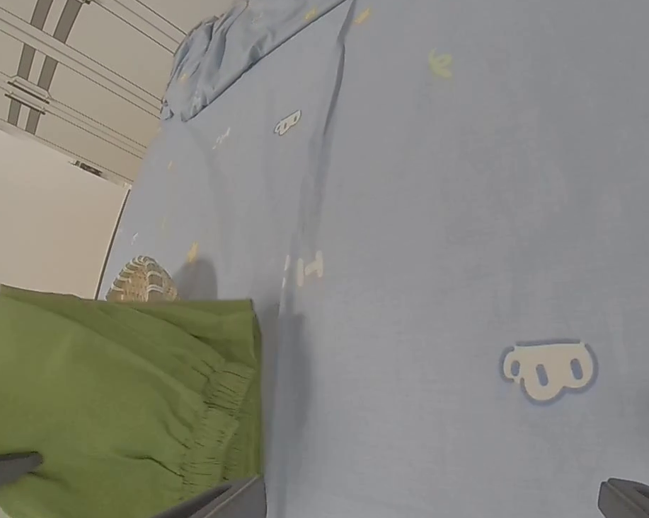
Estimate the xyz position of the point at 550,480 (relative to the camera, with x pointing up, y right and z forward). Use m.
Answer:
(-0.111, 0.108, 0.137)

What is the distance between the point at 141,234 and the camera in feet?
2.821

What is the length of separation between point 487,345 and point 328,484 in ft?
0.505

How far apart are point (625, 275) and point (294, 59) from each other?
594 millimetres

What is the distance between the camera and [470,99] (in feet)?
0.901

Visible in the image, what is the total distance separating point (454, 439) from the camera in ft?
0.604

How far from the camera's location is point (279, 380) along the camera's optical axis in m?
0.313

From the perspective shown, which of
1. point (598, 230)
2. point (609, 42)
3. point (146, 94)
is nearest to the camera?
point (598, 230)

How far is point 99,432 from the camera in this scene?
9.52 inches

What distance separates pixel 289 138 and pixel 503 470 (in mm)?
427

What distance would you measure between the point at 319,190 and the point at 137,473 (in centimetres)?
29.5

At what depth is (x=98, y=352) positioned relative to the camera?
0.846 feet

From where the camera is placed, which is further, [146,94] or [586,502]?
[146,94]

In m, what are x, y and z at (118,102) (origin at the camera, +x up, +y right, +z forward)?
(0.740, -0.995, 1.645)

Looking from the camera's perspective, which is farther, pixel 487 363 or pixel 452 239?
pixel 452 239

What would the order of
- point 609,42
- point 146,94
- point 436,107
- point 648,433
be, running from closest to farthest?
point 648,433
point 609,42
point 436,107
point 146,94

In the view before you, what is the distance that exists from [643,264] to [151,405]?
334 mm

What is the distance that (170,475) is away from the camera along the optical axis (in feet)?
0.826

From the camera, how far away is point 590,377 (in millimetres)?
143

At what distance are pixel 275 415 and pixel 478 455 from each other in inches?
7.26

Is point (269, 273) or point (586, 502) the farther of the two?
point (269, 273)

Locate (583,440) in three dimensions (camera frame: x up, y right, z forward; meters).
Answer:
(-0.088, 0.123, 0.133)

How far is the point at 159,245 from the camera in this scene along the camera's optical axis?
0.707 metres
